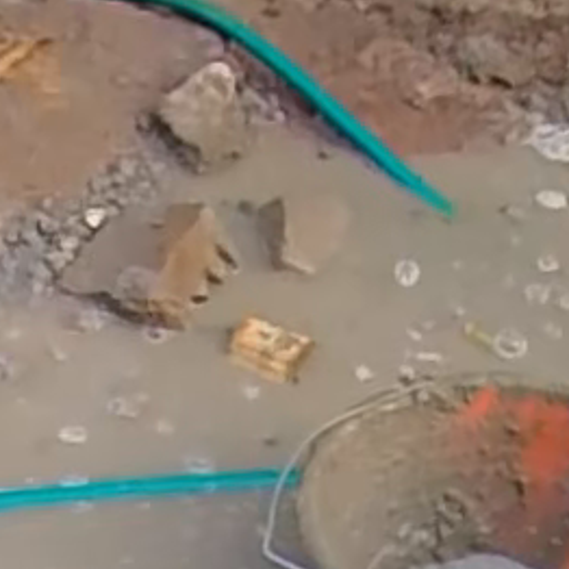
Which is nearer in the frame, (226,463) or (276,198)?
(226,463)

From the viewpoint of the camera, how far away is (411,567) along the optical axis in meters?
0.841

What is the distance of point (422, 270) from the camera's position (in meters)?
1.045

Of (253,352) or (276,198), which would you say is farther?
(276,198)

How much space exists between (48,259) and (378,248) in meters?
0.280

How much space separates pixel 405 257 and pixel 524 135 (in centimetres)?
22.1

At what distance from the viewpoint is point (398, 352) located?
3.241ft

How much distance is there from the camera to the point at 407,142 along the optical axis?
1.174 metres

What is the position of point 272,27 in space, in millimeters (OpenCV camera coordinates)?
(-12, -262, 1278)

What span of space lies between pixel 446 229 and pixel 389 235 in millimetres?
51

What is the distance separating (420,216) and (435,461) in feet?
1.103

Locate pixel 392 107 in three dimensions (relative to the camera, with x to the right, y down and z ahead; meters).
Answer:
(0.102, -0.168, 1.190)

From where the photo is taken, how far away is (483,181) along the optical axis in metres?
1.138

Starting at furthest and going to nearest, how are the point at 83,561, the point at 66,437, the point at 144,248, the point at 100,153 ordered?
the point at 100,153 → the point at 144,248 → the point at 66,437 → the point at 83,561

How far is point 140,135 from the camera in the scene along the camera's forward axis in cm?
116.5

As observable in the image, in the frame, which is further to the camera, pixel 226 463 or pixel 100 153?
pixel 100 153

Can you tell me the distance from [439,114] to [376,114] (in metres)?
0.062

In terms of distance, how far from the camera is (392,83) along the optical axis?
1201 mm

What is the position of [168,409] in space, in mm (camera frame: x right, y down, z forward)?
(-88, 95, 933)

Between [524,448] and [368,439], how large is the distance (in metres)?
0.113

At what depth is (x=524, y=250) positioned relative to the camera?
1.070 metres

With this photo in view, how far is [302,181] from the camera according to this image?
1123 mm

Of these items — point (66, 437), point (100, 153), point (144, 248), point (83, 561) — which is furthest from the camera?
point (100, 153)
